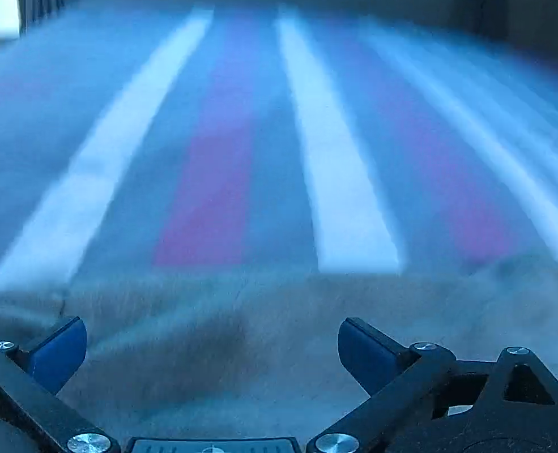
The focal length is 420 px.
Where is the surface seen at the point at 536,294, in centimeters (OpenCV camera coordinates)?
(14.6, 3.7, 20.2)

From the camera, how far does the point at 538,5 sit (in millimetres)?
1562

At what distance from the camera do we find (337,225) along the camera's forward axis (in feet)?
0.857

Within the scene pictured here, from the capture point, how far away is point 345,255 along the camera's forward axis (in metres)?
0.238

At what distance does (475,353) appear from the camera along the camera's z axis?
0.589 feet

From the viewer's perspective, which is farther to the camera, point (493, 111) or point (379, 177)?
point (493, 111)

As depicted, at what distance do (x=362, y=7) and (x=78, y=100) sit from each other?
1578 mm

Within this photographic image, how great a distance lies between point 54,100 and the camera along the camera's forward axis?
0.397m

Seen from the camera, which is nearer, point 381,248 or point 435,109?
point 381,248

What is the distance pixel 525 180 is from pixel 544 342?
230mm

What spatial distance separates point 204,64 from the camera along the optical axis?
533 mm

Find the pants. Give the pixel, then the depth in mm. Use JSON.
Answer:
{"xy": [270, 338], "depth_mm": 183}

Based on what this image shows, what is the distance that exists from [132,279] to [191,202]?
80 millimetres

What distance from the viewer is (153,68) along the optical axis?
50.4 cm

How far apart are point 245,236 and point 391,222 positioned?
9.9cm

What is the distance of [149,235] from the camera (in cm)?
23.2

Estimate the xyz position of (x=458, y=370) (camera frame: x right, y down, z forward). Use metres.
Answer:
(0.044, 0.034, 0.090)

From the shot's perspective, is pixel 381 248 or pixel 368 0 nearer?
pixel 381 248
